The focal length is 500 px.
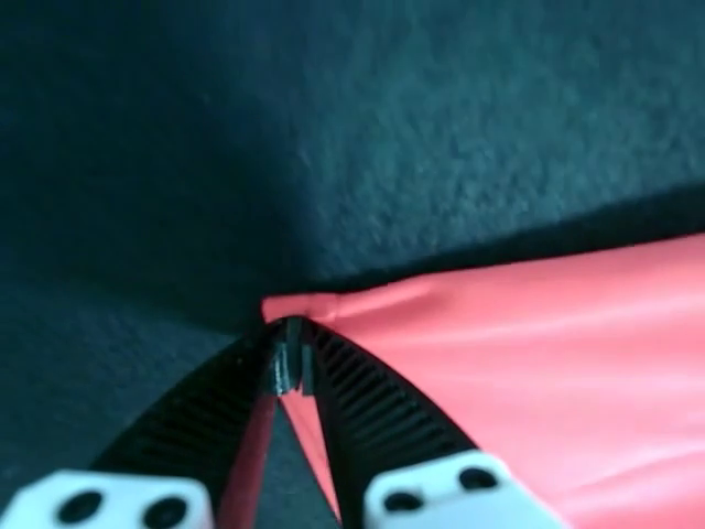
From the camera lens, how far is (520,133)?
0.117m

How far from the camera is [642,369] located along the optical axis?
15.5 cm

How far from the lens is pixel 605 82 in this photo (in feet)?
0.368

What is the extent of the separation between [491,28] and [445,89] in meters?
0.015

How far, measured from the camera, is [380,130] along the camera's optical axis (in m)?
0.113

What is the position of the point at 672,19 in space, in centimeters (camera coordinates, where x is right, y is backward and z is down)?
(7.1, -10.6, -5.1)

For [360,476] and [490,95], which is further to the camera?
[490,95]

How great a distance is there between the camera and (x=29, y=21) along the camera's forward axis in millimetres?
97

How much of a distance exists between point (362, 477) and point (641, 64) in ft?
0.343

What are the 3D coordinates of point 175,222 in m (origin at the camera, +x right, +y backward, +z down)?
(-0.040, -0.120, -0.009)

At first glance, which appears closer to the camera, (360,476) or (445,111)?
(360,476)

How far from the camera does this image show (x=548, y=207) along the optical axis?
127 mm

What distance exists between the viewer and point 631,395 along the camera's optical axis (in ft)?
0.527

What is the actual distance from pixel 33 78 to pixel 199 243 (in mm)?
48

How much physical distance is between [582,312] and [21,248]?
0.149 m

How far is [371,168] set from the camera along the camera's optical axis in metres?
0.118

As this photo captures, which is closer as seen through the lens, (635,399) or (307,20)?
(307,20)

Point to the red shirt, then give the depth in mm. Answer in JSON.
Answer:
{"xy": [530, 363], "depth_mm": 153}
